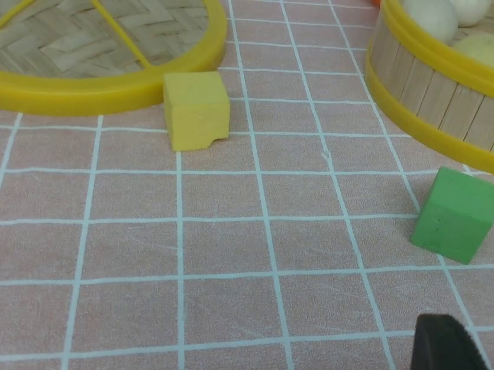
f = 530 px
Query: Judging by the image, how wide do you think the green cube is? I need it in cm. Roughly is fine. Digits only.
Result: 4
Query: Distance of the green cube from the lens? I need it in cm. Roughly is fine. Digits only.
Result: 30
